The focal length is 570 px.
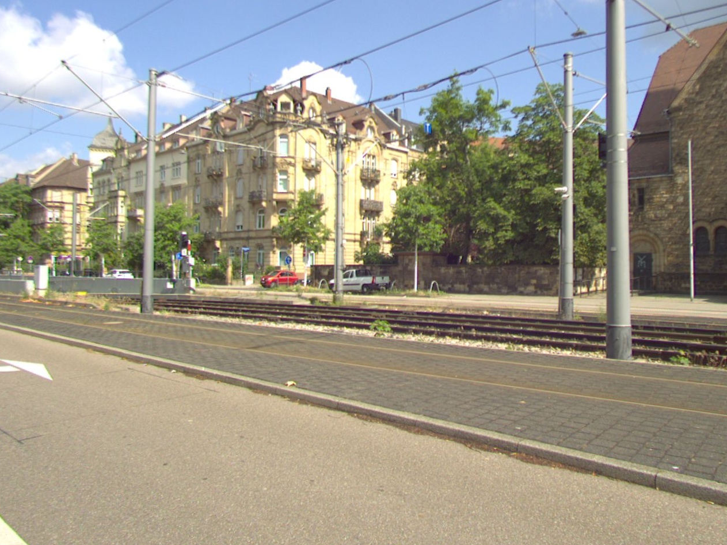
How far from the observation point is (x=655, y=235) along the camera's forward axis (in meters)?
33.2

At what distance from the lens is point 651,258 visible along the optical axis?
33848 millimetres

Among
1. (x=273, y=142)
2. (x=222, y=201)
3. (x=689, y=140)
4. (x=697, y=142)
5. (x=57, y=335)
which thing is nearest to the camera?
(x=57, y=335)

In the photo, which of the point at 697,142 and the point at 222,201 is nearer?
the point at 697,142

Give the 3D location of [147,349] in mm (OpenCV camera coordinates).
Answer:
(-3447, 1185, 9589)

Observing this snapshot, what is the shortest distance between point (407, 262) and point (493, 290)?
7049 millimetres

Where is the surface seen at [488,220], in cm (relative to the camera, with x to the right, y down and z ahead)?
(723, -292, 3257)

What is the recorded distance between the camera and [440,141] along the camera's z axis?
35597 mm

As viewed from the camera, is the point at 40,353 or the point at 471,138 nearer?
the point at 40,353

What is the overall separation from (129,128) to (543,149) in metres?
22.6

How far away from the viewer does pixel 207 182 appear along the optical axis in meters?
68.4

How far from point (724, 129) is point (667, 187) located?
4.25m

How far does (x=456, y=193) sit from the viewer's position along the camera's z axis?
4166 centimetres

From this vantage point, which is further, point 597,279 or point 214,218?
point 214,218

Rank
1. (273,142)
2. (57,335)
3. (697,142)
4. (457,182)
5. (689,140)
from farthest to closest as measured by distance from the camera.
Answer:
(273,142)
(457,182)
(697,142)
(689,140)
(57,335)

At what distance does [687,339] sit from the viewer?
1150cm

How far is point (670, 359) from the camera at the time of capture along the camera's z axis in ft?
29.3

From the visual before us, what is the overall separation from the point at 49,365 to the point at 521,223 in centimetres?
2716

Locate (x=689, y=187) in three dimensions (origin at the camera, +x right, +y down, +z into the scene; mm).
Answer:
(15945, -4018, 26848)

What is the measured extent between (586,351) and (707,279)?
88.7ft

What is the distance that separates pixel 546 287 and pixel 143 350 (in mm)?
25842

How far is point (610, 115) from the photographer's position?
27.1 ft

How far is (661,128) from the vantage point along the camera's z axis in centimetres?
3842
